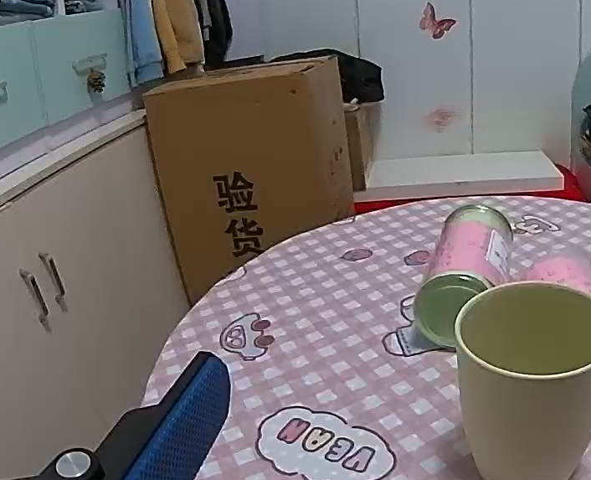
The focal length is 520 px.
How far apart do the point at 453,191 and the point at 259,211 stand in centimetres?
64.7

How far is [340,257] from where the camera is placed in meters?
0.55

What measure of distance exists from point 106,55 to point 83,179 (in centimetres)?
38.8

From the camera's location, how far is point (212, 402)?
0.11 metres

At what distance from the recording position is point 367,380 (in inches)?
14.37

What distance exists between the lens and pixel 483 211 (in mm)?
445

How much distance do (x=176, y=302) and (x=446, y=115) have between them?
111.6 centimetres

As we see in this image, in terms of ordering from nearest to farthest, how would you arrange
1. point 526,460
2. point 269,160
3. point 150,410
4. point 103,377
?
point 150,410 → point 526,460 → point 103,377 → point 269,160

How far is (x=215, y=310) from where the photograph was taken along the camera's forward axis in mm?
494

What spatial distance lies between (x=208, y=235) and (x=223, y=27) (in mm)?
746

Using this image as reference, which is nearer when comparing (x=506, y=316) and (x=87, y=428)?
(x=506, y=316)

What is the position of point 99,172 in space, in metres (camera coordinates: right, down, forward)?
(-0.445, -0.143, 1.090)

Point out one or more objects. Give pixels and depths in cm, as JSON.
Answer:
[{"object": "cardboard box", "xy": [244, 171], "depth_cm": 122.5}, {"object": "pale green cup", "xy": [535, 384], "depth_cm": 19.1}]

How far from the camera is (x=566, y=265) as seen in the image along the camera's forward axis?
34.0cm

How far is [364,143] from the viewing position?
63.98 inches

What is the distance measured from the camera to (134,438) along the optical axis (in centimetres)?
8.7

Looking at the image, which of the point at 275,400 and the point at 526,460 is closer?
the point at 526,460

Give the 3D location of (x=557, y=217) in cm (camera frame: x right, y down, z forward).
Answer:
(30.1, -2.5, 54.1)
